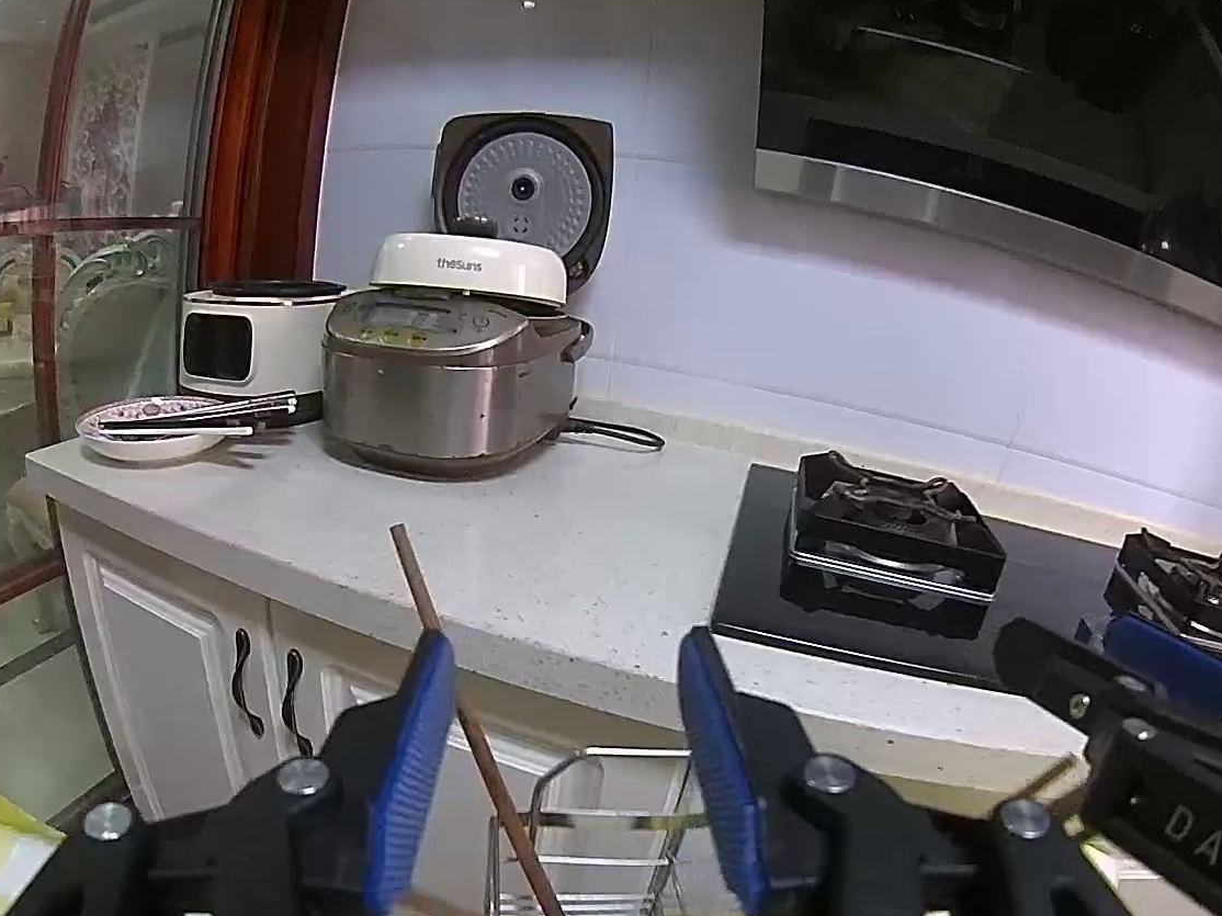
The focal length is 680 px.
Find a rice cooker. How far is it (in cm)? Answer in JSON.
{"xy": [450, 365], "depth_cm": 63.6}
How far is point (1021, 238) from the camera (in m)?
0.68
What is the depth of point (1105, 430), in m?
0.76
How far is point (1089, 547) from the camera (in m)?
0.72
